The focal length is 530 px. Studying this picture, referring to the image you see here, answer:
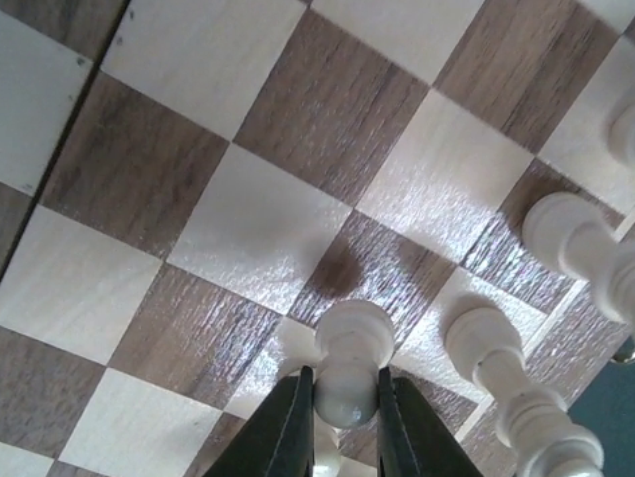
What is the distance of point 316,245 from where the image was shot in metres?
0.12

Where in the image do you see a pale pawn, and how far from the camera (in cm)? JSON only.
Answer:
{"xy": [345, 401], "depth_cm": 8.8}

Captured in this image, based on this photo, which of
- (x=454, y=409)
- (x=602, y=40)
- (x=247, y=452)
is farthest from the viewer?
(x=454, y=409)

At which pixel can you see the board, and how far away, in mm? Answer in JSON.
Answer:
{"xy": [250, 71], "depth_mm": 104}

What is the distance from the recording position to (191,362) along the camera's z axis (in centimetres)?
12.7

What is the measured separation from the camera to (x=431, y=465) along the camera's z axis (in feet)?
0.20

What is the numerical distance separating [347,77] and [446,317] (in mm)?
63

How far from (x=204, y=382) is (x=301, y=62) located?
0.08m

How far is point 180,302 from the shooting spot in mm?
121

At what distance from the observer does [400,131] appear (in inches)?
4.35

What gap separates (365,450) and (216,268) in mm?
66

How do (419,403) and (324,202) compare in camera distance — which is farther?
(324,202)

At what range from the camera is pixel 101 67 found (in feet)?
0.33

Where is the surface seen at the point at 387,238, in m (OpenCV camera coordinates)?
(0.016, 0.000, 0.120)

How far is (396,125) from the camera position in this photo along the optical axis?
0.11 meters

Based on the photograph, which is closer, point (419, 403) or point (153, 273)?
point (419, 403)

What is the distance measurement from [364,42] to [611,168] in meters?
0.07

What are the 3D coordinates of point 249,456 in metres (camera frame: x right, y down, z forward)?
(-0.008, 0.026, 0.064)

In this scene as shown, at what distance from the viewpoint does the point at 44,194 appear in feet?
0.36
